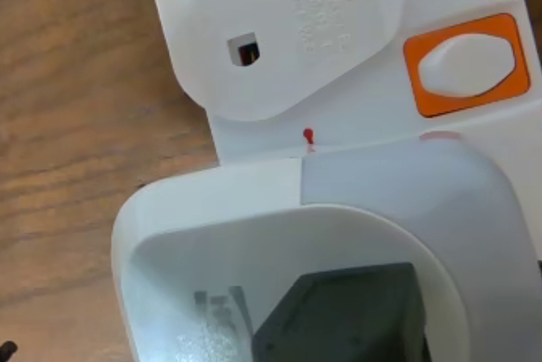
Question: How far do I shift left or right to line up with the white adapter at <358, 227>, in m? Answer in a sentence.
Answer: I need to move sideways to line up with the white adapter at <358, 227>, and the move is 0.019 meters to the right.

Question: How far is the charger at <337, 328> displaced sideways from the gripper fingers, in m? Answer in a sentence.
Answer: The side offset from the fingertips to the charger at <337, 328> works out to 0.012 meters to the right.

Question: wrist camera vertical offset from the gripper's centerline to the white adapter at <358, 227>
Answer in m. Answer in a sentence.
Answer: Viewed through the wrist-mounted camera, the white adapter at <358, 227> is displaced vertically from the gripper's boresight by 0.030 meters up.

